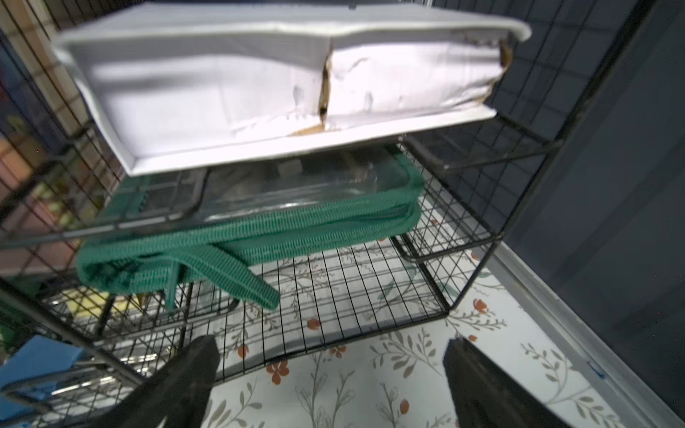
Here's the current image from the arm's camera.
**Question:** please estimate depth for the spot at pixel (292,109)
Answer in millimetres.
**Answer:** 101 millimetres, roughly.

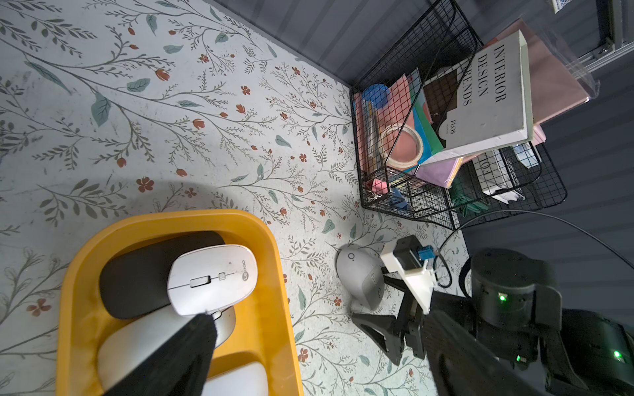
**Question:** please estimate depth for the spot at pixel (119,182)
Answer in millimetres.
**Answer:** 235 millimetres, roughly.

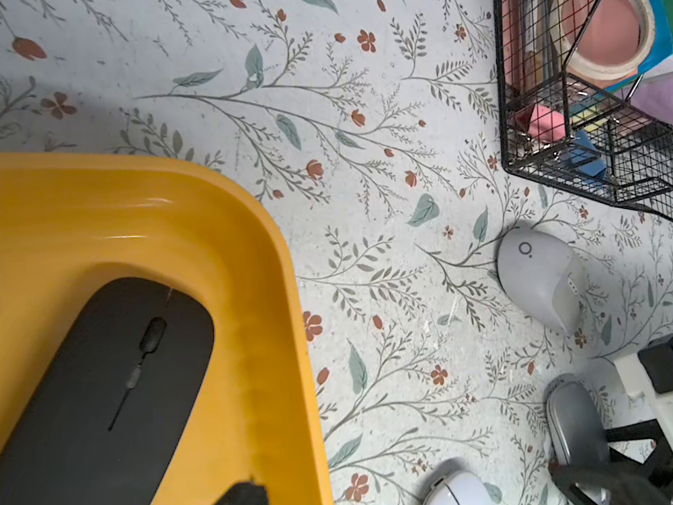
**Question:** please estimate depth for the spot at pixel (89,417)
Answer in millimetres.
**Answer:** 202 millimetres, roughly.

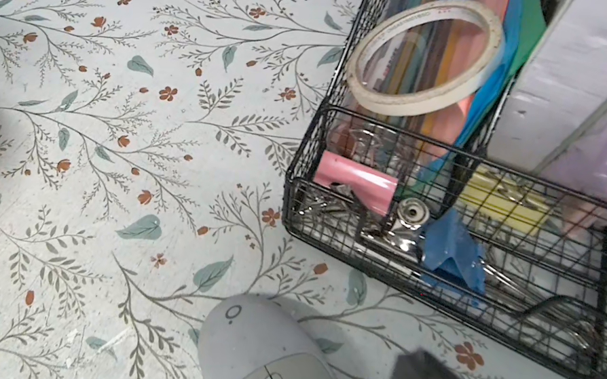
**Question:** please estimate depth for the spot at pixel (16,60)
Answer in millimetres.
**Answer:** 389 millimetres, roughly.

